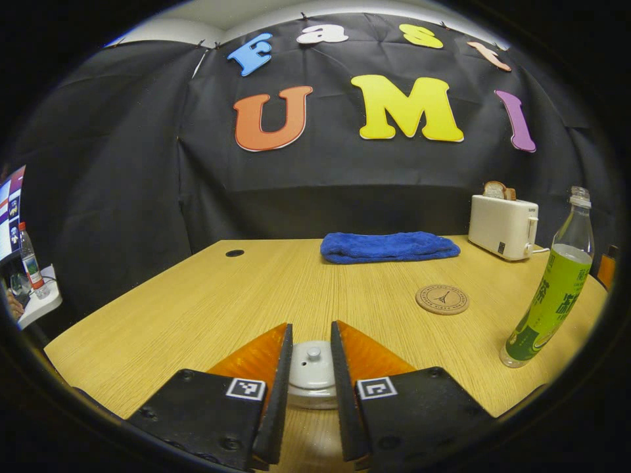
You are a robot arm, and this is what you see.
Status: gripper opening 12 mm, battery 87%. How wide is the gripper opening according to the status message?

The gripper opening is reported as 12 mm.

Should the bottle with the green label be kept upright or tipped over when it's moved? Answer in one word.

Upright

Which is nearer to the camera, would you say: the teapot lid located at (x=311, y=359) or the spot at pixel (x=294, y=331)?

the teapot lid located at (x=311, y=359)

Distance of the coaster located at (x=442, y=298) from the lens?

26.4 cm

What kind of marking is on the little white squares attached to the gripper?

Black-and-white square tag patterns

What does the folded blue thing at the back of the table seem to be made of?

Soft, fluffy fabric

